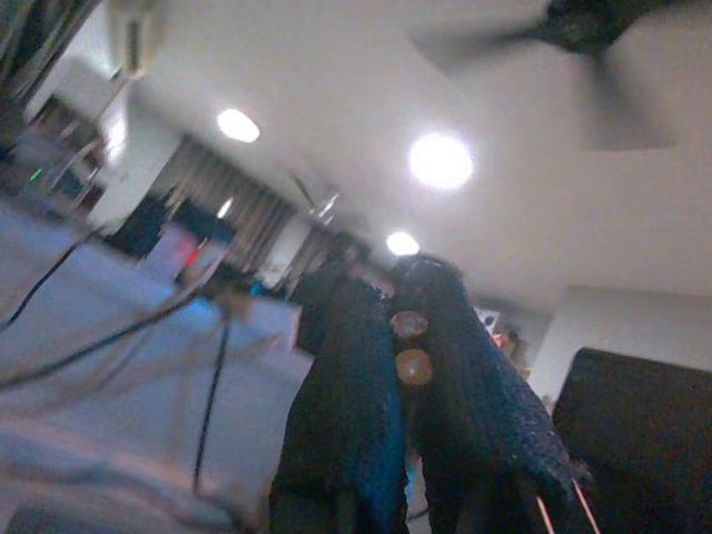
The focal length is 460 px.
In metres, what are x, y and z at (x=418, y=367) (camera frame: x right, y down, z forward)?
(0.009, 0.015, 0.071)

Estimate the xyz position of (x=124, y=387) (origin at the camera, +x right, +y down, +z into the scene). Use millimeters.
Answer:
(-271, 131, 523)

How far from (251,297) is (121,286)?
0.471 ft

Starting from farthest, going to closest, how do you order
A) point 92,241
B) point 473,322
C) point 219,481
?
point 219,481
point 92,241
point 473,322

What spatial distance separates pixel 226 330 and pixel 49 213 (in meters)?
0.222

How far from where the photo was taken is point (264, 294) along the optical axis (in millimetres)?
559

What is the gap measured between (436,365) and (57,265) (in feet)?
1.694

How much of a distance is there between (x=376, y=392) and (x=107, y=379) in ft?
1.785

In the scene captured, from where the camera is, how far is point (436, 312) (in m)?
0.078

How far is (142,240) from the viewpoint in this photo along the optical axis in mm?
566

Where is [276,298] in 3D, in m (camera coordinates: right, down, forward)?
(-0.101, 0.031, 0.560)

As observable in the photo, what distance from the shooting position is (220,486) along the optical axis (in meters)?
0.582

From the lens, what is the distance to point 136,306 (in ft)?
1.660

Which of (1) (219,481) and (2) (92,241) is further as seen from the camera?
(1) (219,481)

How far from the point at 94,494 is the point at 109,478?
0.086ft

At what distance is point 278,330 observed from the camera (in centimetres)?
56.5

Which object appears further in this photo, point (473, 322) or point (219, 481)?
point (219, 481)

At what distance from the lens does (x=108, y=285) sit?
49.0cm

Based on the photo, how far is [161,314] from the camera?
521 millimetres

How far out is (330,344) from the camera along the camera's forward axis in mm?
72

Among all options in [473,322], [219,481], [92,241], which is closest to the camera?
[473,322]

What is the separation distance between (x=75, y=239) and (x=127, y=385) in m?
0.175
